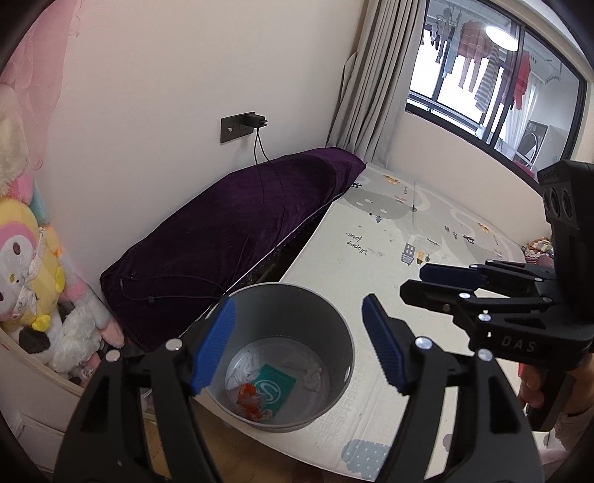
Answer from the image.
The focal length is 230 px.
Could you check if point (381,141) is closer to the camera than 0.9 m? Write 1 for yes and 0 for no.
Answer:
0
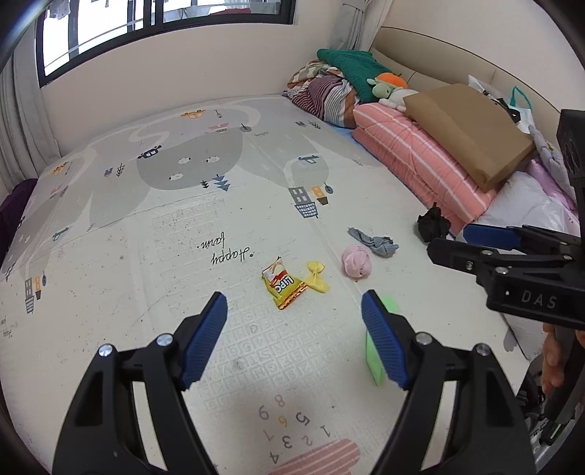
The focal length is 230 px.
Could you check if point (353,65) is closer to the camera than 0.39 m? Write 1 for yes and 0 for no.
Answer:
0
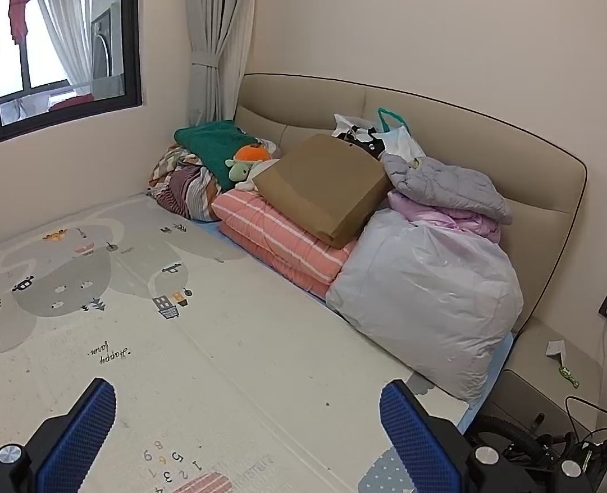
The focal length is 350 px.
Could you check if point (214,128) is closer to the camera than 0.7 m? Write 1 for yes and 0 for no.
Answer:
0
